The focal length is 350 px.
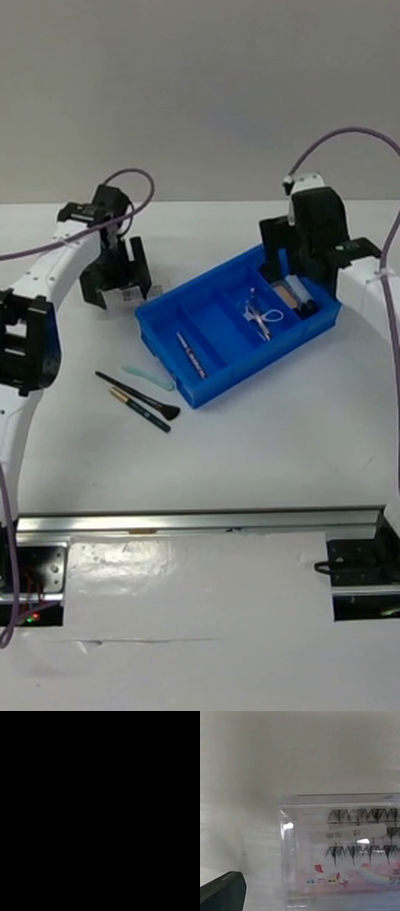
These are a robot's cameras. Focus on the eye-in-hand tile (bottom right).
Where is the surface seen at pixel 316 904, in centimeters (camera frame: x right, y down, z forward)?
(0.8, 4.6, 16.6)

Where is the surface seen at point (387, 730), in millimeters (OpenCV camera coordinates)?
(32, -29, 126)

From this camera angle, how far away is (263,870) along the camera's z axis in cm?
15.6

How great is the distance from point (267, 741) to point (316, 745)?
18mm

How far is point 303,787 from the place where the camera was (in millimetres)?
137

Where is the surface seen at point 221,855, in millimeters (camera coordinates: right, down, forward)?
(-33, 19, 151)

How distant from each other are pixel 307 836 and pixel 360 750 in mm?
42

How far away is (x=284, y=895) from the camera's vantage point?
0.535ft

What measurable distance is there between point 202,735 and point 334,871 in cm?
7.9

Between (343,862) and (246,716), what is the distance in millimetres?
73

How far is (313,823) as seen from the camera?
0.144 m

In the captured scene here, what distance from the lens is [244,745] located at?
0.129 m

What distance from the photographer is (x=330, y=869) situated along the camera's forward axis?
15.6 centimetres

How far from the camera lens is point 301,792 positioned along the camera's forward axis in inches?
5.41

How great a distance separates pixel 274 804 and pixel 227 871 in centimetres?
4.0

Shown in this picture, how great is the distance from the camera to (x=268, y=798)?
5.46 inches

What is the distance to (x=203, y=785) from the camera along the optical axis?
136mm

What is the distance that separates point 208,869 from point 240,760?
0.175ft
